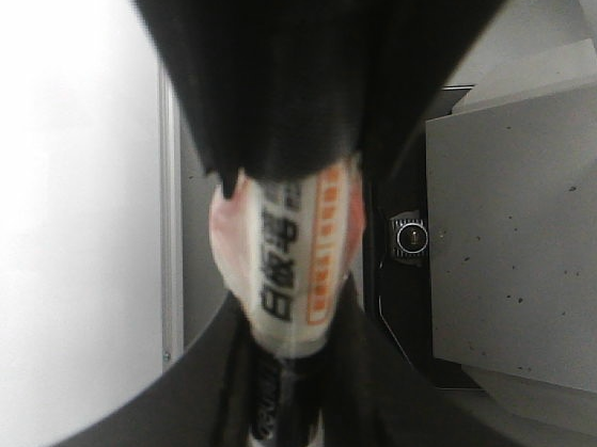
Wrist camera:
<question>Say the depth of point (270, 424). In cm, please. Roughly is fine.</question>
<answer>~11 cm</answer>
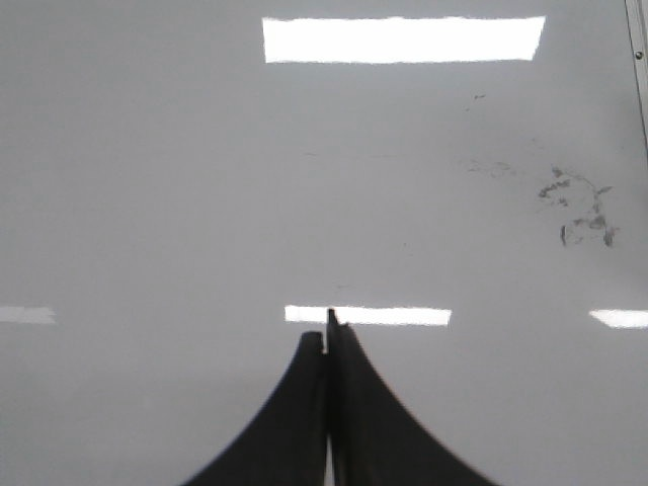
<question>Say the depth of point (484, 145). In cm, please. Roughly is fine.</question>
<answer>~36 cm</answer>
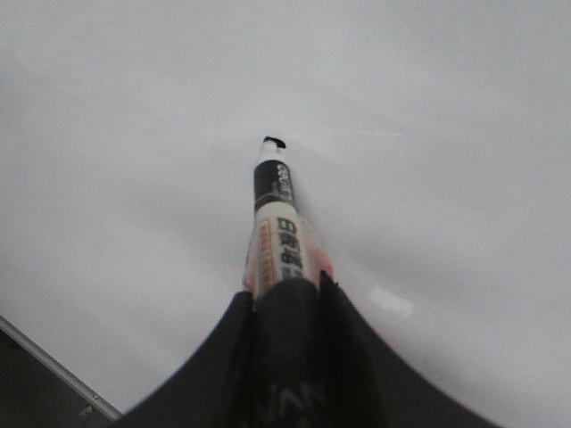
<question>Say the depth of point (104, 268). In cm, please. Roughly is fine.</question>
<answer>~29 cm</answer>
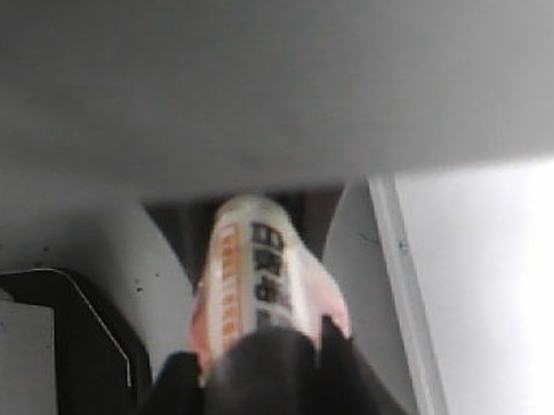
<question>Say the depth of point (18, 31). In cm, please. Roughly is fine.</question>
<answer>~8 cm</answer>
